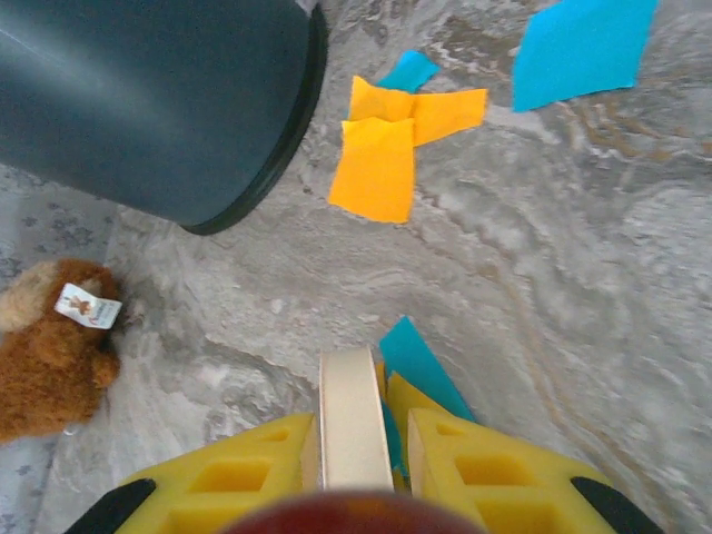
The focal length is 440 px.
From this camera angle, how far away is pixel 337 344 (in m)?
0.249

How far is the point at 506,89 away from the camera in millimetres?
216

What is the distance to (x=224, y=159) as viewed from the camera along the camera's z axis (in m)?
0.303

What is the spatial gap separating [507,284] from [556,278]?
0.068 ft

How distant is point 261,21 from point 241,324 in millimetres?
209

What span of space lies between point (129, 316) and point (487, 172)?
39.5 centimetres

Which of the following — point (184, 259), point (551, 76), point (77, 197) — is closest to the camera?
point (551, 76)

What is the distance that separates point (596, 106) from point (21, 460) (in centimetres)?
64.7

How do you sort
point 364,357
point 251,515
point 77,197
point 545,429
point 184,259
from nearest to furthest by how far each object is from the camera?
1. point 251,515
2. point 364,357
3. point 545,429
4. point 184,259
5. point 77,197

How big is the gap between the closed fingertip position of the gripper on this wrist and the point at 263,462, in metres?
0.028

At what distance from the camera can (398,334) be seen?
220 mm

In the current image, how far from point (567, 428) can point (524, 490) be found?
11.9 centimetres

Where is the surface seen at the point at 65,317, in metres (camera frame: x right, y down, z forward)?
(-0.287, 0.049, 0.422)

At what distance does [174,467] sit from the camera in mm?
69

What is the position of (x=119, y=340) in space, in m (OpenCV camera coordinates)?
(-0.248, 0.077, 0.450)

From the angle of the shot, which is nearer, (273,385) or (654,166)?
(654,166)

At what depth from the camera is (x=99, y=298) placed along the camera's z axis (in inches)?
16.46

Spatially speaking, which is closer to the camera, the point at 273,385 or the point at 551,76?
the point at 551,76

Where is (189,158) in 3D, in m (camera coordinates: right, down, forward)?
(-0.113, -0.074, 0.293)

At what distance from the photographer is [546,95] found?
0.201 m

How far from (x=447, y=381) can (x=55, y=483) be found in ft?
1.653

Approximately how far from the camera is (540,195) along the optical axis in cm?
19.1

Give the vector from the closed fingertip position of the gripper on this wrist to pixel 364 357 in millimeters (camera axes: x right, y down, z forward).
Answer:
(1, -14, 10)

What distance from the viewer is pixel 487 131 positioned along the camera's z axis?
0.712ft

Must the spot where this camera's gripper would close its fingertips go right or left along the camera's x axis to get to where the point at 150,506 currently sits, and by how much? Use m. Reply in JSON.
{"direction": "left", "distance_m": 0.029}

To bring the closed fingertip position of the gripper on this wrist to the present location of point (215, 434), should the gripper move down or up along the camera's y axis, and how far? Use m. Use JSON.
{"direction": "down", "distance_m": 0.082}

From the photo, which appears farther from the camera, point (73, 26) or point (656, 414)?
point (73, 26)
